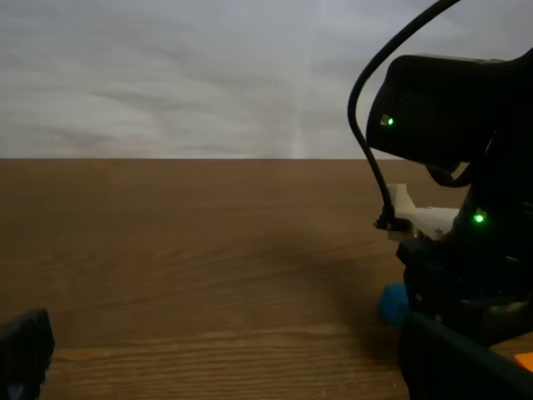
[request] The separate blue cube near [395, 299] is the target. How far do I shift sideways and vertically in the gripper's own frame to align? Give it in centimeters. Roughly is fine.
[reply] 15cm to the right / 16cm down
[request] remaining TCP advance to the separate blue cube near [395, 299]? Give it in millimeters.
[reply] around 196mm
